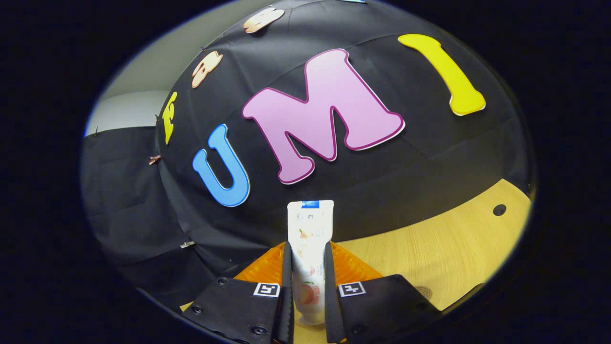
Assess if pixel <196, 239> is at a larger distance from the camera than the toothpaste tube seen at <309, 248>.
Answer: yes
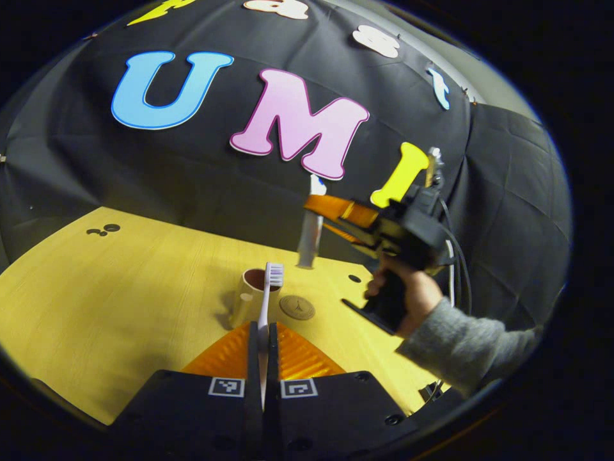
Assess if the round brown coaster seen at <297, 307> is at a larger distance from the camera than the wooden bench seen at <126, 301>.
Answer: yes
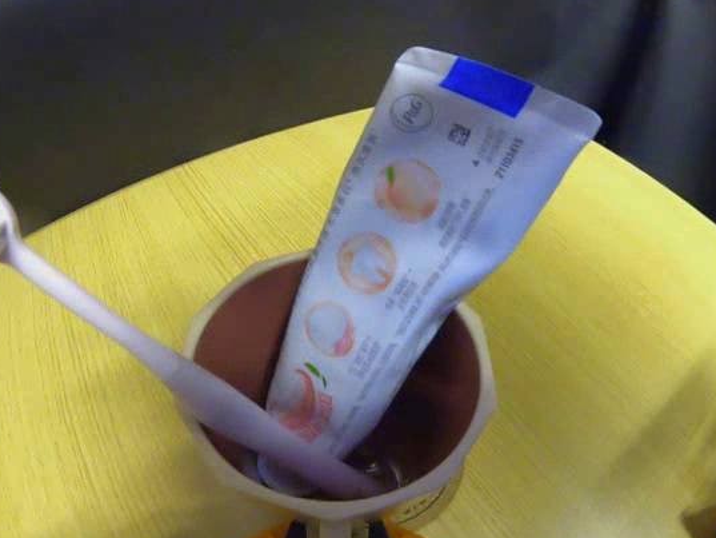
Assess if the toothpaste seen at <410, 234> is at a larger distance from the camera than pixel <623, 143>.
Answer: no
